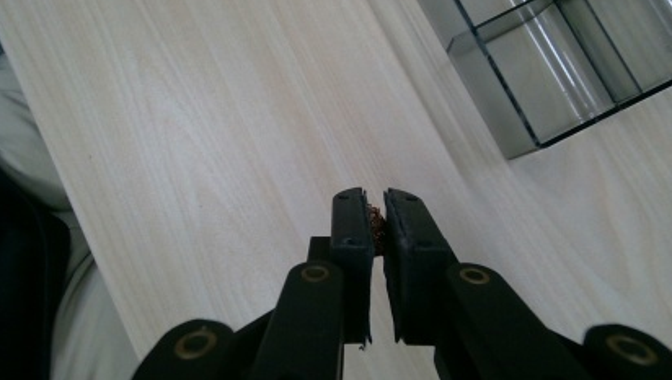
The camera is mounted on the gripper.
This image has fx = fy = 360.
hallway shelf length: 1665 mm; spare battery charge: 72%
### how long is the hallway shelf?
1665 mm

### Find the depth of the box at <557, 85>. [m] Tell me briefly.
About 0.181 meters from the camera.

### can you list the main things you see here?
black gripper, pale wood table, clear divided tray

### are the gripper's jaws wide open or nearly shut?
nearly shut

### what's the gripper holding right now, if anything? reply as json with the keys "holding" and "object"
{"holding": true, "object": "small copper-brown thing"}

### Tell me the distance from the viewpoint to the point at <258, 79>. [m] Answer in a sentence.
It's about 0.194 meters away.

